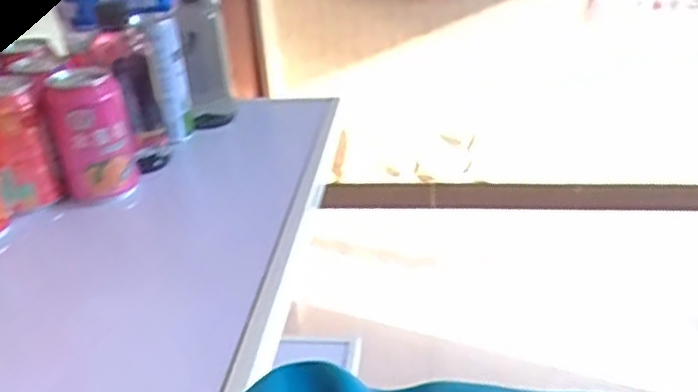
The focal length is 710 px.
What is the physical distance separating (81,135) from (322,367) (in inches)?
15.85

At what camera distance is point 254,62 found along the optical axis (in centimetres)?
277.0

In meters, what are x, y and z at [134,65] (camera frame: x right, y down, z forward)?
(-0.218, -0.132, 0.726)

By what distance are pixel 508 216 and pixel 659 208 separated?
566 millimetres

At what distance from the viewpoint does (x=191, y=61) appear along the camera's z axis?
85.5 cm

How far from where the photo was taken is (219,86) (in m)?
0.83

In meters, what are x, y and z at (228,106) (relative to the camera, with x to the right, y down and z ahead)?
(-0.142, -0.105, 0.841)

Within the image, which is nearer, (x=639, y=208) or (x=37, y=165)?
(x=37, y=165)

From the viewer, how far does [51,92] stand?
0.64 metres

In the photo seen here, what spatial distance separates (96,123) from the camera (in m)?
0.63

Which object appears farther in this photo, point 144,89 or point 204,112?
point 204,112

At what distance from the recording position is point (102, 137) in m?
0.64

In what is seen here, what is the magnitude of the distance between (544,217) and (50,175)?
2320 mm

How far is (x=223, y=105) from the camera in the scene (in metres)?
0.84

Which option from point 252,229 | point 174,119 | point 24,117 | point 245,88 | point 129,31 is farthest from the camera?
point 245,88

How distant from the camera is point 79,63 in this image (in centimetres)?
71.3

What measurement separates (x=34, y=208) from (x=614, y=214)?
2269 millimetres

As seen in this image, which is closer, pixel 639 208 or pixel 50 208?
pixel 50 208

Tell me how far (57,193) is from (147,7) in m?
0.26

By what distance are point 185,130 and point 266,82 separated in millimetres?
2143

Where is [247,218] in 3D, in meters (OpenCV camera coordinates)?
(-0.133, 0.030, 0.938)

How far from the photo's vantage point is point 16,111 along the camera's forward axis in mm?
622

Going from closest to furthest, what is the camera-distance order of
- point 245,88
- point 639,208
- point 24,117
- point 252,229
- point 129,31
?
1. point 24,117
2. point 129,31
3. point 252,229
4. point 639,208
5. point 245,88
